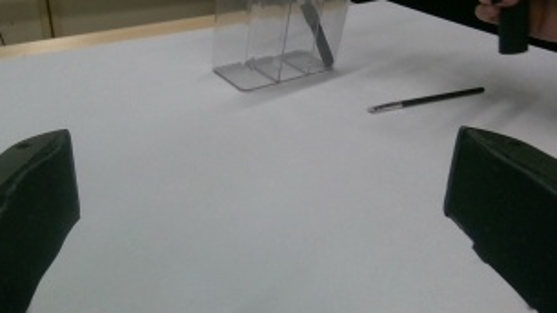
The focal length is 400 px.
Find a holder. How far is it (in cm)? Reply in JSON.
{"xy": [279, 22], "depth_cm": 35.1}
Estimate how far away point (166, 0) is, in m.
1.672
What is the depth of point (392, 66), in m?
0.447
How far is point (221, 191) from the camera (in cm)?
25.2
